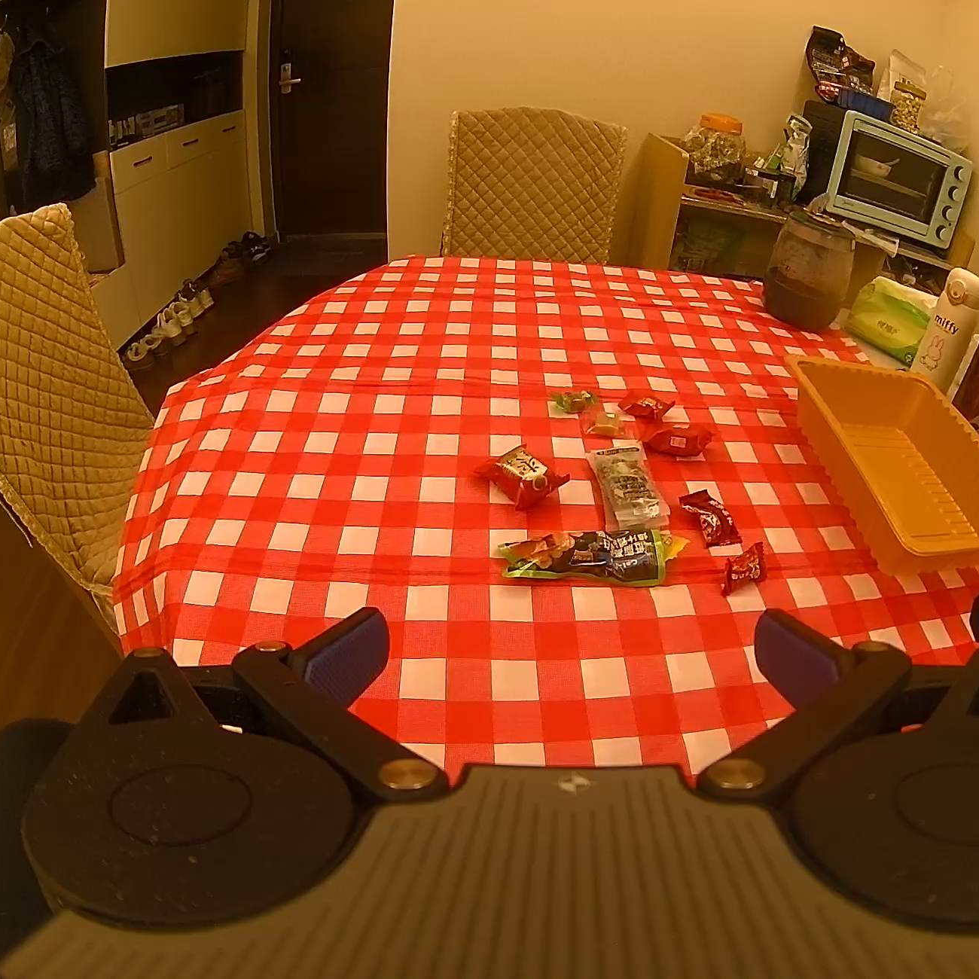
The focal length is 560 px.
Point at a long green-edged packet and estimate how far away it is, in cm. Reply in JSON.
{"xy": [626, 556], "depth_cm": 38.6}
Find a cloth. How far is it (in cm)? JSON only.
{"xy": [309, 484], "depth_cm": 42.0}
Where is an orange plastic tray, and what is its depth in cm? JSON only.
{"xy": [928, 494], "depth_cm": 50.4}
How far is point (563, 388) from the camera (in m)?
0.558
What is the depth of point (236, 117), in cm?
213.1
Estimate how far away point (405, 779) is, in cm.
6.0
